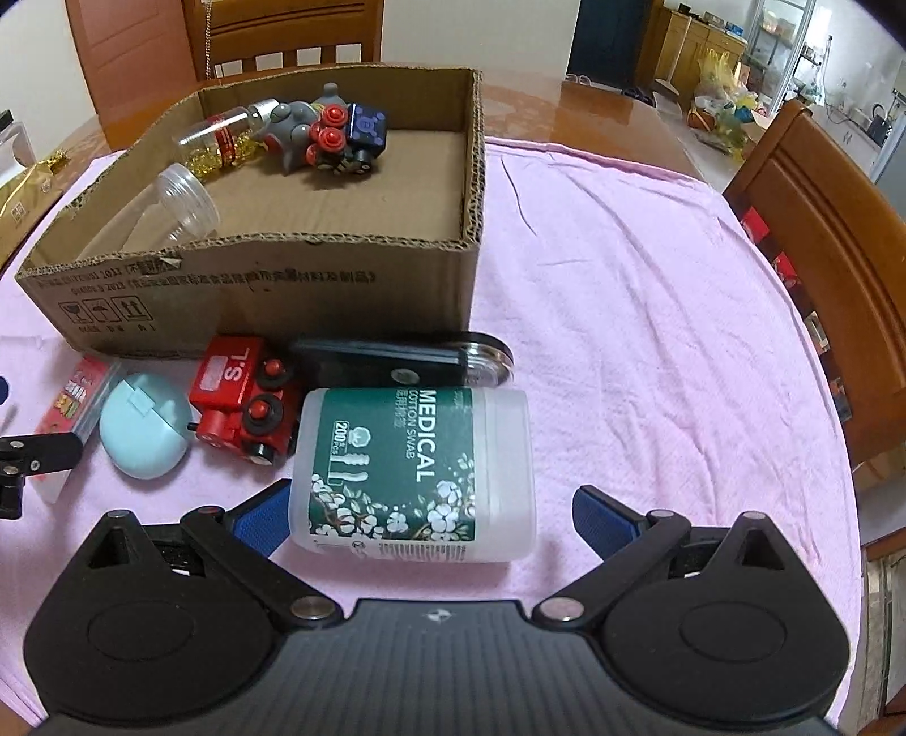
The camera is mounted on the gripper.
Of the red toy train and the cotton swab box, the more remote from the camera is the red toy train.
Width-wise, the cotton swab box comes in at 8.1 cm.
